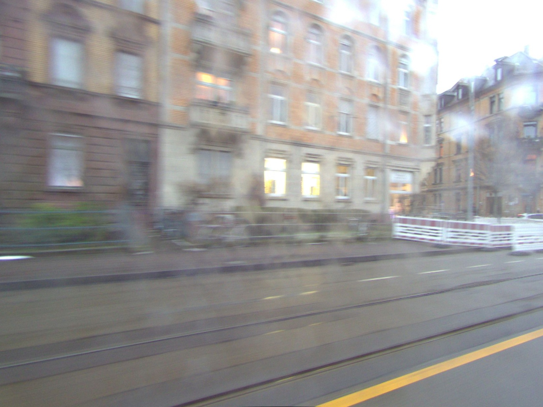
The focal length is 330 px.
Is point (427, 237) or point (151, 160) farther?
point (151, 160)

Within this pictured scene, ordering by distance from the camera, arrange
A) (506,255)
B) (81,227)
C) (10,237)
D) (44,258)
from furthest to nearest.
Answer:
(506,255) > (10,237) > (81,227) > (44,258)

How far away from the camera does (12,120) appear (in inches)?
501

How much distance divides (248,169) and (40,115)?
9299 mm

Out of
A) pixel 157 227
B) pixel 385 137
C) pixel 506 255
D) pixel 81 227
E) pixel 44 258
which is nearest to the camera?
pixel 44 258

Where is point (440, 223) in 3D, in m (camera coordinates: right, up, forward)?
(6.93, -0.79, 13.47)

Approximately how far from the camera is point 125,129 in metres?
15.3

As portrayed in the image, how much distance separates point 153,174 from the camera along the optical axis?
15897 mm

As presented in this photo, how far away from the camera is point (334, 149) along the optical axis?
2101 centimetres

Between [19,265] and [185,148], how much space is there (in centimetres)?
960

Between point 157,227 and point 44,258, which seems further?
point 157,227

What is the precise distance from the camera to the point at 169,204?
52.9 feet

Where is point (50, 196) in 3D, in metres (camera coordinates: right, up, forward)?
(-9.08, 0.29, 14.08)

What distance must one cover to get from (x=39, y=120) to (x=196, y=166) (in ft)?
21.5

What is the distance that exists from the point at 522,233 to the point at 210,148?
14.2m

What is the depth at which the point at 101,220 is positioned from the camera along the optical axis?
36.7ft

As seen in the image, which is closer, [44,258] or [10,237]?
[44,258]

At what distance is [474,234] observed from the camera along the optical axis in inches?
523

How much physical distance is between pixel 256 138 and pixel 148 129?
549cm

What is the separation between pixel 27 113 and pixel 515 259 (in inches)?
827

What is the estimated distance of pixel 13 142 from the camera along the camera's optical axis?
11.0 metres

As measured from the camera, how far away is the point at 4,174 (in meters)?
10.7

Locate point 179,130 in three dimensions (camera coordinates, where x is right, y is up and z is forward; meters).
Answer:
(-4.44, 3.41, 16.31)
